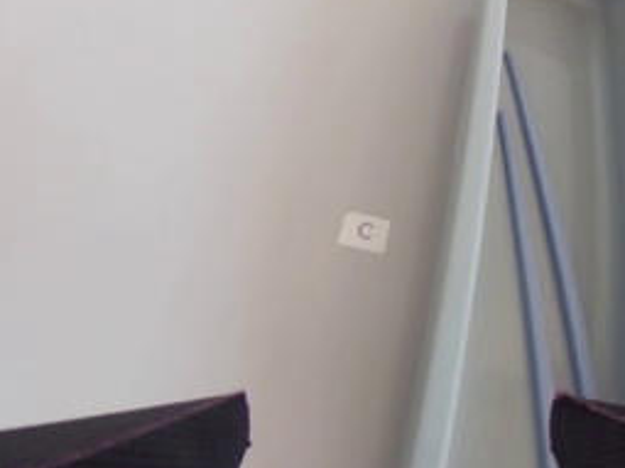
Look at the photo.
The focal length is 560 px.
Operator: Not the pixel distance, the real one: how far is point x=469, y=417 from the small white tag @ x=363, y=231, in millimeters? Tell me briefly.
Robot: A string stretched from point x=469, y=417 to the small white tag @ x=363, y=231 would measure 83 mm.
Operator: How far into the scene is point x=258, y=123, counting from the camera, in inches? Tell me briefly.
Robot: Along the camera's viewing axis, point x=258, y=123 is 9.6 in out.
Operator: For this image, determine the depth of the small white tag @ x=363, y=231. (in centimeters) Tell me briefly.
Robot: In this image, the depth of the small white tag @ x=363, y=231 is roughly 21.9 cm.
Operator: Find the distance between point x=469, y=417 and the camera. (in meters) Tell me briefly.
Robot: The estimated depth of point x=469, y=417 from the camera is 0.186 m.
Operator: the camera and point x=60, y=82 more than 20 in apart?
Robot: Nope.
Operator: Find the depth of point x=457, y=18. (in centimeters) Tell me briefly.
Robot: Point x=457, y=18 sits 27.9 cm from the camera.
